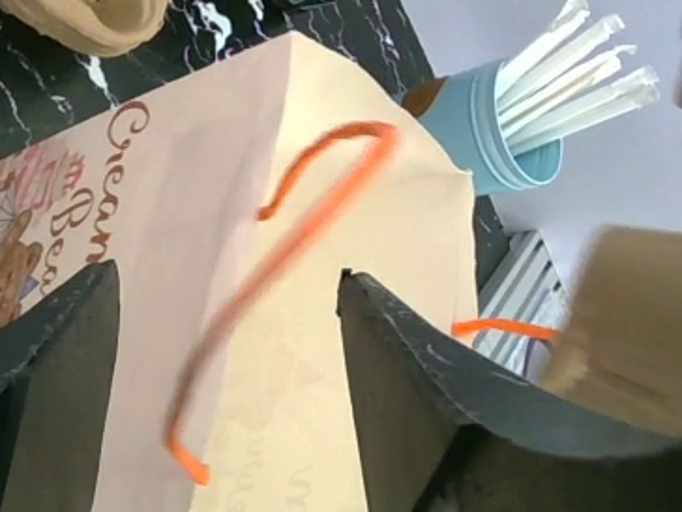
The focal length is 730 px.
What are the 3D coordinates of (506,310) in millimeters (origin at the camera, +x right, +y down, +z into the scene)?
(178, 58, 838)

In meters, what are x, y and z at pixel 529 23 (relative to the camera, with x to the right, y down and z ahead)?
(0.195, -0.243, 0.773)

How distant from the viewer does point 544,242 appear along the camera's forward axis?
0.923 meters

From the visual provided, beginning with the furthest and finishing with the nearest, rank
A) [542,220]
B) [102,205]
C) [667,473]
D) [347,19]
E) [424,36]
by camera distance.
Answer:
[542,220]
[424,36]
[347,19]
[102,205]
[667,473]

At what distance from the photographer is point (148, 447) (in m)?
0.204

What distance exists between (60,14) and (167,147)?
19.6 centimetres

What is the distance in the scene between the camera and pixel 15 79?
1.416 ft

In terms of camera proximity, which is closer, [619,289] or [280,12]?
[619,289]

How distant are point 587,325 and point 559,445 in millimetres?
102

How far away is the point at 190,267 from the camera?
221 millimetres

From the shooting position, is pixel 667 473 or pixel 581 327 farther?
pixel 581 327

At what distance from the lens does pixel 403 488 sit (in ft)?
0.328

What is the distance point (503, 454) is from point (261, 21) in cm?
58.4

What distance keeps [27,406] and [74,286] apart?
4.5cm

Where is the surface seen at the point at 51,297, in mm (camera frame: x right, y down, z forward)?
(-47, 7, 114)

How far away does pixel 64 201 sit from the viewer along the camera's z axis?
27.4 centimetres

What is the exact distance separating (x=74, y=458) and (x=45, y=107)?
392mm

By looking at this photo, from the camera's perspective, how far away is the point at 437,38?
79.1cm

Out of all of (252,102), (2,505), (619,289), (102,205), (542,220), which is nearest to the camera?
(2,505)

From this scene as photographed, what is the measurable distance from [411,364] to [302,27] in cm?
59.0

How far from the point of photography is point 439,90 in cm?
59.8

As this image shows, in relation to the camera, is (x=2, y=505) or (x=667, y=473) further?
(x=2, y=505)

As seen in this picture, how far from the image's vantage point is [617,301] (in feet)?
0.518
